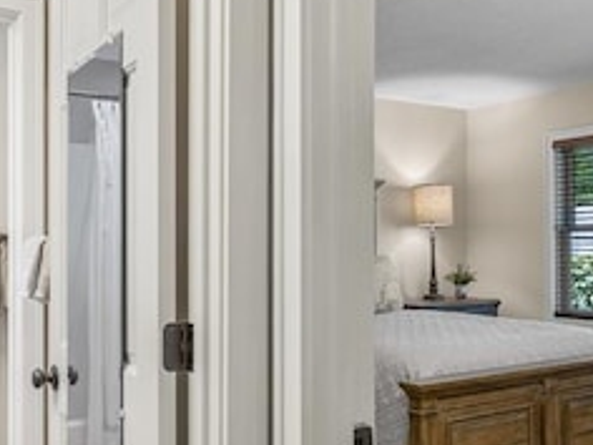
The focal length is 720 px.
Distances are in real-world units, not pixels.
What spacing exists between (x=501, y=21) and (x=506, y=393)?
2067 mm

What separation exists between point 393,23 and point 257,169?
3123mm

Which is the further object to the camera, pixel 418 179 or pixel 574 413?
pixel 418 179

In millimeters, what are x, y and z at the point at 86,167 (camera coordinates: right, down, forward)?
(-506, -130, 1727)

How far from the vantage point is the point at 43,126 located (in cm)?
245

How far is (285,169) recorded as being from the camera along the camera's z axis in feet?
3.90

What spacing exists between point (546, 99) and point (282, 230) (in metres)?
5.17

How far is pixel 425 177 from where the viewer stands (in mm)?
6245

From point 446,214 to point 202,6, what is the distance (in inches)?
195

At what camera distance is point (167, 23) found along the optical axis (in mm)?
1296

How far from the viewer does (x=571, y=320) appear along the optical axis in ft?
18.6

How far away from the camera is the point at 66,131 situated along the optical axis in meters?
1.87

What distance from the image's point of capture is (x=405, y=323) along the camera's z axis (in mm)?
4070

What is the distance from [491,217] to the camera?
20.7 ft

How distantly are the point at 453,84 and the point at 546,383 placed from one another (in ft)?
9.32

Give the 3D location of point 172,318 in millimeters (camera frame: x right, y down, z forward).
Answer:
(-223, 172, 1272)

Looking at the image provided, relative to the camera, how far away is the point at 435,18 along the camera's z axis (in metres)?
4.02

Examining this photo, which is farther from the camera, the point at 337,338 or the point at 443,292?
the point at 443,292

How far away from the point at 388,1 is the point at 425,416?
206 centimetres

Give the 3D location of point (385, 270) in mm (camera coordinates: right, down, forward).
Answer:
(720, 401, 5905)

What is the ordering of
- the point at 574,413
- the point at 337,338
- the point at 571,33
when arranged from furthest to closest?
the point at 571,33
the point at 574,413
the point at 337,338

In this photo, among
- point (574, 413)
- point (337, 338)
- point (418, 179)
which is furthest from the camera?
point (418, 179)
